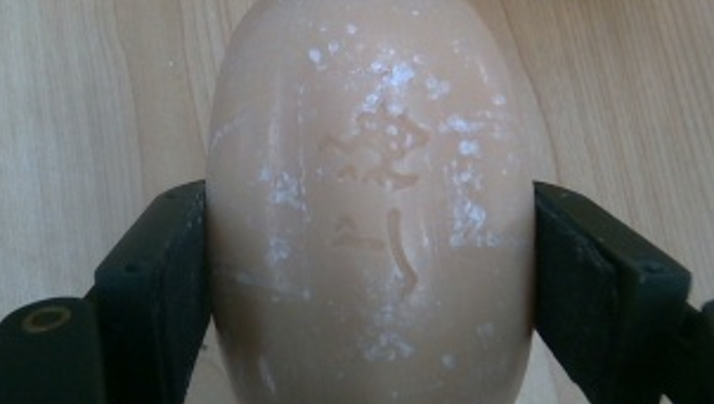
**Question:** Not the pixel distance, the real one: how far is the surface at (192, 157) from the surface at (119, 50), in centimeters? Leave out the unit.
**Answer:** 4.5

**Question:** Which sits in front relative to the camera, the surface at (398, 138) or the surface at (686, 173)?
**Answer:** surface at (398, 138)

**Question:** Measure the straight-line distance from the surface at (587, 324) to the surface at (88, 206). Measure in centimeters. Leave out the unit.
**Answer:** 14.9

